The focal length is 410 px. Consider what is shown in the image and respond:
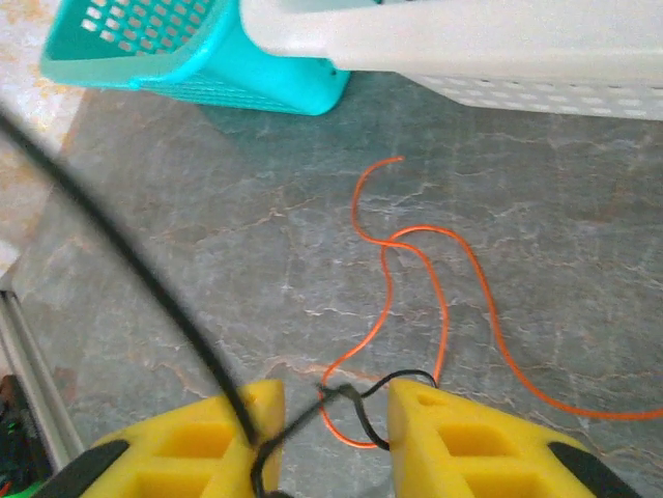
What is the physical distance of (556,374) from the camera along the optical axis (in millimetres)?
148

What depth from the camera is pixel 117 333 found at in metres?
0.344

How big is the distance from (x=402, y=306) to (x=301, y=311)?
0.063 m

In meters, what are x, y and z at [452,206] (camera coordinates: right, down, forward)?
(0.054, -0.018, 0.189)

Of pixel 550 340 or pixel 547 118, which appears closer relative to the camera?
pixel 550 340

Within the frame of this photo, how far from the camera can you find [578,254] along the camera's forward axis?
153 mm

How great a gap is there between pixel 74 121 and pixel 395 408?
0.698 meters

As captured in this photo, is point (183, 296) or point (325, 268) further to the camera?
point (183, 296)

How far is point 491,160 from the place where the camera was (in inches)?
7.21

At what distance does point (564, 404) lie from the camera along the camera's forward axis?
14.4cm

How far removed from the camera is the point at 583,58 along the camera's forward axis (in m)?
0.067

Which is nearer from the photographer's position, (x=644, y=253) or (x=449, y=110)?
(x=644, y=253)

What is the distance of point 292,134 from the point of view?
10.66 inches

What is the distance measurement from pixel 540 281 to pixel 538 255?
1.1 cm

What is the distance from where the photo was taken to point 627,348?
5.41 inches

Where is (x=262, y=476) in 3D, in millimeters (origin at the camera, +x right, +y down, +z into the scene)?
(-13, 41, 71)

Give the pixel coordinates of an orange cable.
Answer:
(444, 311)

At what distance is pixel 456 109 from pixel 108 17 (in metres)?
0.297
